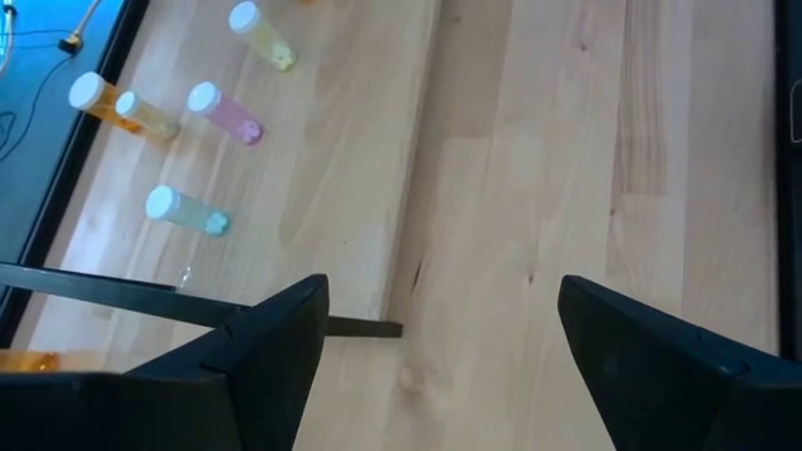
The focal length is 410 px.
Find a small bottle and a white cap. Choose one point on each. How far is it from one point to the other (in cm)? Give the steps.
Small bottle: pixel (171, 207), depth ≈ 29.6 cm
White cap: pixel (204, 98), depth ≈ 31.6 cm
Offset in the image plane ≈ 8.8 cm
Depth offset = 31.6 - 29.6 = 2.0 cm
Total distance = sqrt(offset in the image plane^2 + depth offset^2) = sqrt(8.8^2 + 2.0^2) = 9.0 cm
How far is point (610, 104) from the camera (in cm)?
31.5
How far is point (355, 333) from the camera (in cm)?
25.2
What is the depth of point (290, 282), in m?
0.314
